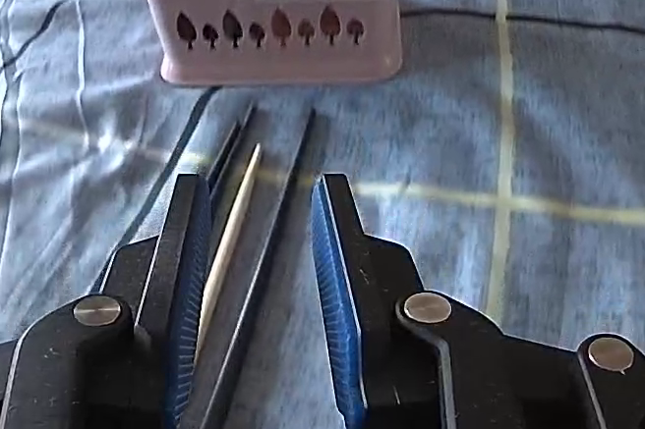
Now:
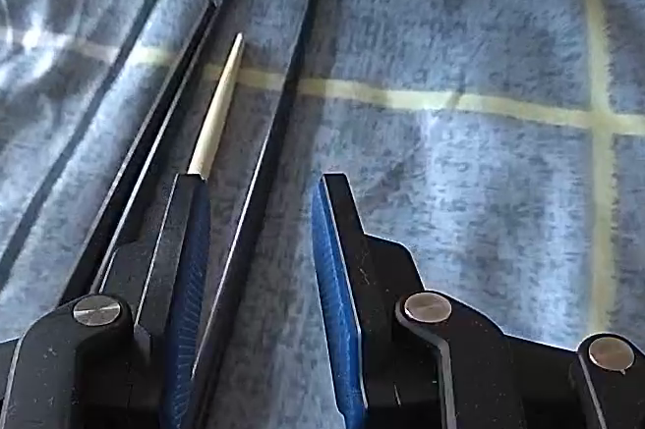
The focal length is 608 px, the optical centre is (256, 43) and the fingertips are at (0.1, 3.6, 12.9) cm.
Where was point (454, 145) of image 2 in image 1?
[401, 217]
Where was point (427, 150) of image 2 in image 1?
[382, 221]
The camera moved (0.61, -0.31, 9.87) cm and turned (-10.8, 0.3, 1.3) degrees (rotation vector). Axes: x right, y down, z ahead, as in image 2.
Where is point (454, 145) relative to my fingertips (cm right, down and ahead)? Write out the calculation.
Match in image 1: (401, 217)
Lens distortion: small
With the camera's turn undone = (401, 217) rotated by (10.8, -0.3, -1.3) degrees = (395, 95)
Disparity in x = 395 - 454 = -59 px
Pixels from centre = 395 - 256 = 139 px
Depth = (focal length × move right - pixels from centre × move ahead) / disparity = (608 × 0.61 - 139 × 9.87) / (-59) = (370.88 - 1371.93) / (-59) = -1001.05 / (-59) = 17.0 cm
Right of the camera ≈ 5.8 cm
Down from the camera ≈ 3.0 cm
From the fingertips = (right, down, depth) - fingertips = (5.8, 3.0, 17.0) - (0.1, 3.6, 12.9) = (5.7, -0.6, 4.1) cm
If I closed now, would that point be between the fingertips? no
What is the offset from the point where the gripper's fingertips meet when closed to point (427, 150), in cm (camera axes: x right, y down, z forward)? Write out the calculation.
Match in image 1: (382, 221)
Lens distortion: too large to triangulate
Depth by eye ≈ 17.3 cm
Right of the camera ≈ 5.1 cm
Down from the camera ≈ 3.2 cm
From the fingertips = (right, down, depth) - fingertips = (5.1, 3.2, 17.3) - (0.1, 3.6, 12.9) = (5.0, -0.4, 4.4) cm
If I closed now, would that point be between the fingertips? no
